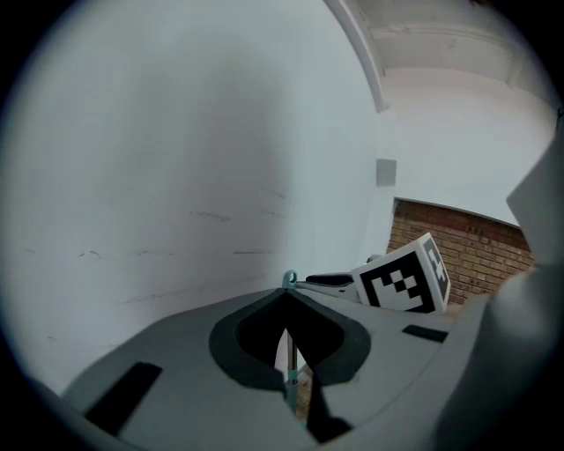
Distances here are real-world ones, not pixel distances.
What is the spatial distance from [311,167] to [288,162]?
2.65 inches

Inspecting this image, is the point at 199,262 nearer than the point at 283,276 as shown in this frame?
Yes

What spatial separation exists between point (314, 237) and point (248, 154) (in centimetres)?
22.8

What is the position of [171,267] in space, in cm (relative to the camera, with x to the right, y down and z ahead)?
(-11.5, 4.5, 11.0)

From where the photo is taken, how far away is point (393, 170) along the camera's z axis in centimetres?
74.4

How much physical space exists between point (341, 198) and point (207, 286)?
1.310 ft

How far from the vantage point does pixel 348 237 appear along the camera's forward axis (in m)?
0.536

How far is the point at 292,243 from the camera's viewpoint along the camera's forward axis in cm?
24.9

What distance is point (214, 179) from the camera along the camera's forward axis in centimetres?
12.8

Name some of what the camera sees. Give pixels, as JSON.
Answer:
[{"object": "metal pole", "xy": [292, 354]}]

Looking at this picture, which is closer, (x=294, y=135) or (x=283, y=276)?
(x=294, y=135)

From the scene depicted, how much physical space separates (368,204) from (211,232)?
0.918 m

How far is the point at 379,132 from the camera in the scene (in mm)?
751

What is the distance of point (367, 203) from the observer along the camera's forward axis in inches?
28.55

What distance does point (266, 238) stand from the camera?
20.1 centimetres

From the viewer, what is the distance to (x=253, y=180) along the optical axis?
6.41 inches

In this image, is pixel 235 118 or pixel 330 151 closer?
pixel 235 118

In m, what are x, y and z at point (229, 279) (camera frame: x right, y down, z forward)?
(-0.072, 0.075, 0.165)
